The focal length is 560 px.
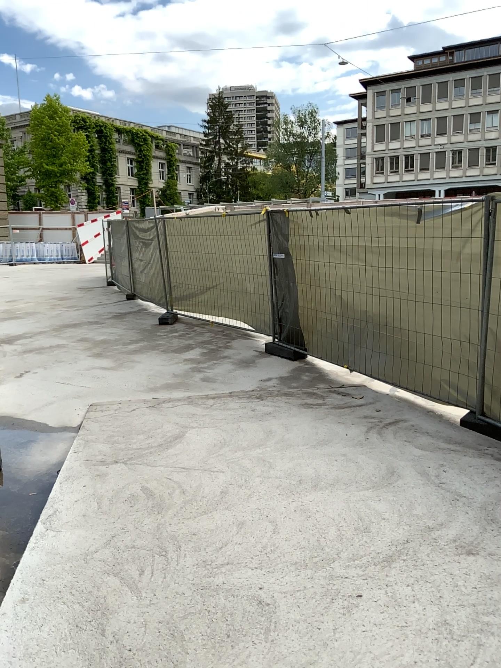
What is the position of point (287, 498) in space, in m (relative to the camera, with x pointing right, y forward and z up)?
(0.21, 3.35, -1.00)

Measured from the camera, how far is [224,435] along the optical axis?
14.9 feet

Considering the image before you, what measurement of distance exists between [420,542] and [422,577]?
0.30 meters

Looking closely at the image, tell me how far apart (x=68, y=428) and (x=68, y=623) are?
8.98ft

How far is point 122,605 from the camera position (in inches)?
92.1

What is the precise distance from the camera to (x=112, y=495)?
11.3 feet

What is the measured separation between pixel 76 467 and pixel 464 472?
2673 mm

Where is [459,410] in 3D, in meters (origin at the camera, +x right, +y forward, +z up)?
(1.87, 4.99, -0.70)

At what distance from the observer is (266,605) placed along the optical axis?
2322mm

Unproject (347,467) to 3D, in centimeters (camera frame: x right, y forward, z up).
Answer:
(66, 382, -93)

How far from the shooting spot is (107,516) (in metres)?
3.18

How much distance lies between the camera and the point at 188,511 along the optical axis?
3201 mm

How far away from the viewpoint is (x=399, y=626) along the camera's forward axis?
2.18 metres

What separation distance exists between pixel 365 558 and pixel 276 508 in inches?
26.7

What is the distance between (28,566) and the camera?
105 inches

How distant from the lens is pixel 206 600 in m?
2.36
